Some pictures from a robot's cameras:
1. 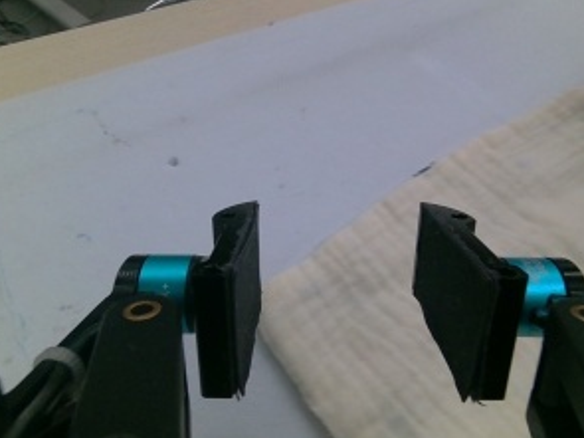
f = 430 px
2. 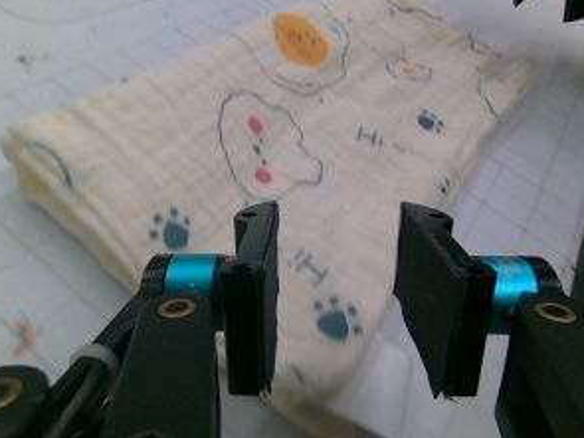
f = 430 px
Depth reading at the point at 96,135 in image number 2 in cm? 15.9cm
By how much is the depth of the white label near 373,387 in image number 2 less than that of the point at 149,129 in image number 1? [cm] 9.6cm
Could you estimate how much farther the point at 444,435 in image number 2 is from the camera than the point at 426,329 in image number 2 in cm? 5.6cm
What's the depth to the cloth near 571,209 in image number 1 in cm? 22.9cm
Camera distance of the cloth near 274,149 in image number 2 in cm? 20.0cm
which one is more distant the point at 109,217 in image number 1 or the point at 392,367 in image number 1 the point at 109,217 in image number 1
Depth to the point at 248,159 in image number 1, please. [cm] 23.3cm
